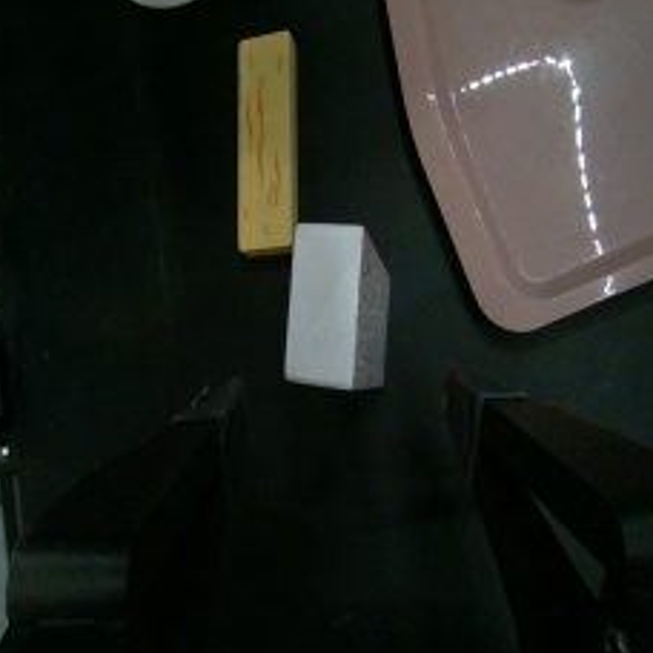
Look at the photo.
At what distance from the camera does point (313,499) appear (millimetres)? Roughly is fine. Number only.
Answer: 208
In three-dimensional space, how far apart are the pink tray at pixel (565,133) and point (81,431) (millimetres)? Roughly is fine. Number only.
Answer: 258
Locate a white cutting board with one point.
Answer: not in view
